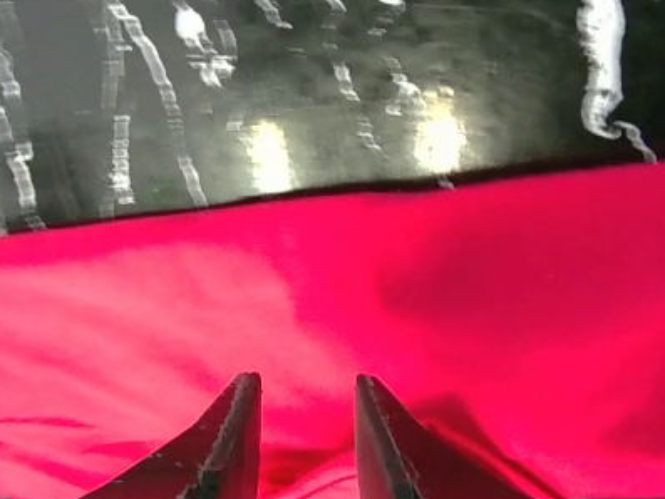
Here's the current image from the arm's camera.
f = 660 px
[request] Who is nearer to the camera, the spot at x=454, y=136 or the spot at x=82, y=347? Answer in a sentence.
[reply] Looking at the spot at x=454, y=136 and the spot at x=82, y=347, what sits nearer the lens is the spot at x=454, y=136.
[request] distance from camera to the spot at x=176, y=101? Answer in a sentence.
[reply] The spot at x=176, y=101 has a depth from the camera of 17.2 cm.
[request] Under 10 cm from the camera, the spot at x=131, y=230?
[reply] no
